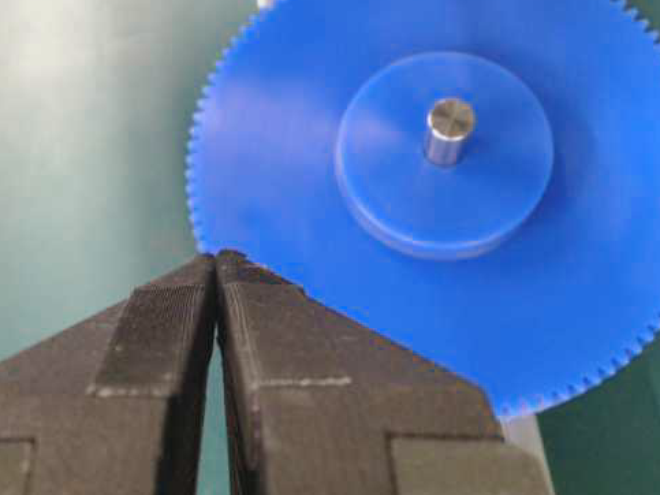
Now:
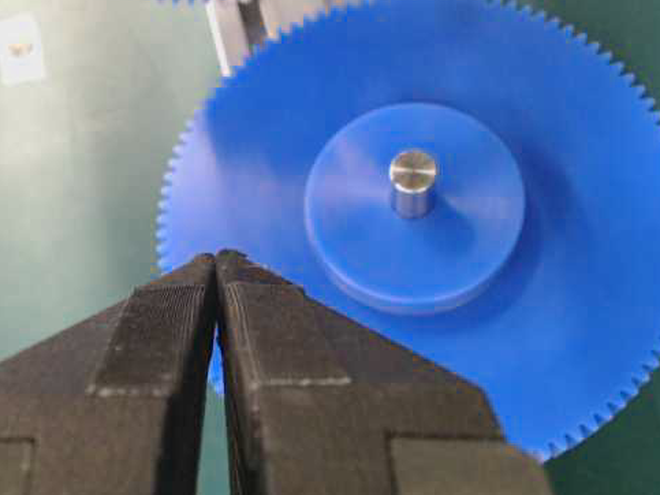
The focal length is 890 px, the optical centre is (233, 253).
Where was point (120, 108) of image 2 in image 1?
[148, 30]
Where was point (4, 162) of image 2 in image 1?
[28, 75]
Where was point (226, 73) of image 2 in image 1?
[262, 4]
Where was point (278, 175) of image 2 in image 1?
[311, 112]
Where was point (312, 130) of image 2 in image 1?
[348, 70]
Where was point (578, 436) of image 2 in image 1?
[582, 386]
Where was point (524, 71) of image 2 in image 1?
[561, 29]
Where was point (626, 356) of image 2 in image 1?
[634, 314]
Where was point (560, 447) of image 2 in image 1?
[564, 395]
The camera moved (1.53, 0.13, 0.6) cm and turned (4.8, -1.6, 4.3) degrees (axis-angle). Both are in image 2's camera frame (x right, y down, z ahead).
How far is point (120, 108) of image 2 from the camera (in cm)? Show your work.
Same point in image 1: (148, 30)
Lens distortion: small
With the camera's turn undone = (148, 30) rotated by (-4.8, 1.6, -4.3) degrees = (161, 114)
Shift in x = 161 - 120 = 41 px
Pixels from centre = 161 - 233 = -72 px
Depth = (focal length * move right - pixels from centre * move ahead) / shift = (890 * 1.53 - (-72) * 0.6) / 41 = (1361.7 - (-43.2)) / 41 = 1404.9 / 41 = 34.3 cm
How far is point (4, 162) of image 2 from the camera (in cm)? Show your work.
Same point in image 1: (28, 75)
Lens distortion: small
With the camera's turn undone = (28, 75) rotated by (-4.8, 1.6, -4.3) degrees = (47, 167)
Shift in x = 47 - 4 = 43 px
Pixels from centre = 47 - 233 = -186 px
Depth = (focal length * move right - pixels from centre * move ahead) / shift = (890 * 1.53 - (-186) * 0.6) / 43 = (1361.7 - (-111.6)) / 43 = 1473.3 / 43 = 34.3 cm
